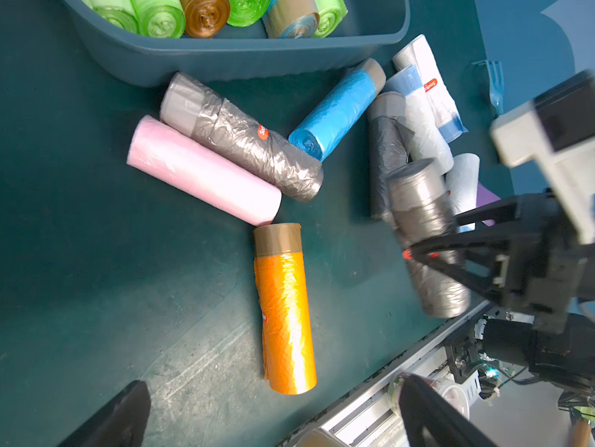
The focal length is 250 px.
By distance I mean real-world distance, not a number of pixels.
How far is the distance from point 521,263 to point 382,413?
0.240m

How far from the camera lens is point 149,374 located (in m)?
0.190

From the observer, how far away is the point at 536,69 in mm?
554

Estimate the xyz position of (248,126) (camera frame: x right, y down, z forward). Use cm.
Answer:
(-4.4, -7.8, 21.9)

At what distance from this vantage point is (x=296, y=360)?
22.6 centimetres

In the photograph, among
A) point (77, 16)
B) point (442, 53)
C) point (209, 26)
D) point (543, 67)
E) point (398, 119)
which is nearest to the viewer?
point (77, 16)

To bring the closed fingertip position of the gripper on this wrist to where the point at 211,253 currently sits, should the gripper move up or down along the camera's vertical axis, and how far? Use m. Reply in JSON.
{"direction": "up", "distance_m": 0.029}

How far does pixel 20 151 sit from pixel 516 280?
37.4 cm

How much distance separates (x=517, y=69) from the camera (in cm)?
57.1

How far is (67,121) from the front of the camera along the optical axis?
0.182 m

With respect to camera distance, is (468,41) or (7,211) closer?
(7,211)

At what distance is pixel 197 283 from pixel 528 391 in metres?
0.691

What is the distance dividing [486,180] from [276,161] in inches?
19.20

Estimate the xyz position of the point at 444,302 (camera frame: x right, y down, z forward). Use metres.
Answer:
(0.138, 0.071, 0.248)

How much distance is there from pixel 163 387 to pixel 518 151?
312mm

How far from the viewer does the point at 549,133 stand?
0.172 meters

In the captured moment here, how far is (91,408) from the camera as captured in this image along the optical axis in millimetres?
167

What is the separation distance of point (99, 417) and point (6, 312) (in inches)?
6.62

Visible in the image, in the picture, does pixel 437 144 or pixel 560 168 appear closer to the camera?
pixel 560 168

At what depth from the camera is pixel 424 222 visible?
0.782 ft

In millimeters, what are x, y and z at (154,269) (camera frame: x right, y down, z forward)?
(-123, 37, 202)

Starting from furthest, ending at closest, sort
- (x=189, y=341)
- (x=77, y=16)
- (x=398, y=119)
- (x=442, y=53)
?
1. (x=442, y=53)
2. (x=398, y=119)
3. (x=189, y=341)
4. (x=77, y=16)

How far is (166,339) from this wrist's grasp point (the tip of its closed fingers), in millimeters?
155

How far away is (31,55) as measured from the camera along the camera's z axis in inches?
6.90

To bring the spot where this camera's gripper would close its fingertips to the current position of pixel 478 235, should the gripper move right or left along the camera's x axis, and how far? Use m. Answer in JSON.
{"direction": "right", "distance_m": 0.153}

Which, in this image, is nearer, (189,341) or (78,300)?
(78,300)

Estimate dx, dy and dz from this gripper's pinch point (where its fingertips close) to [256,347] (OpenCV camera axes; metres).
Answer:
(-0.033, 0.061, 0.152)
